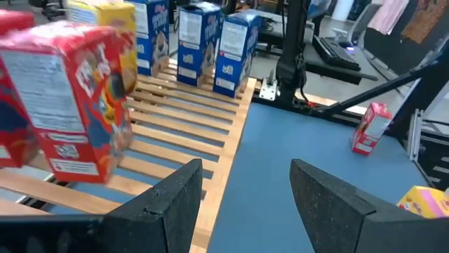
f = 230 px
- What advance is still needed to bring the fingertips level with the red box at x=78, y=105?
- 5.3 cm
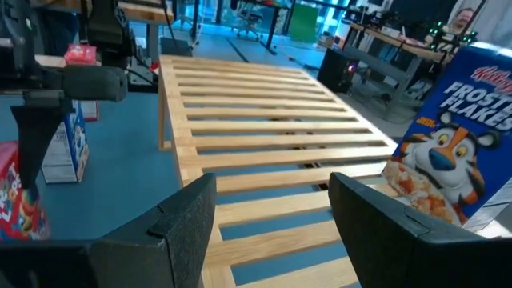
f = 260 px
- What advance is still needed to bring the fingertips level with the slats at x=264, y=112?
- 19.9 cm
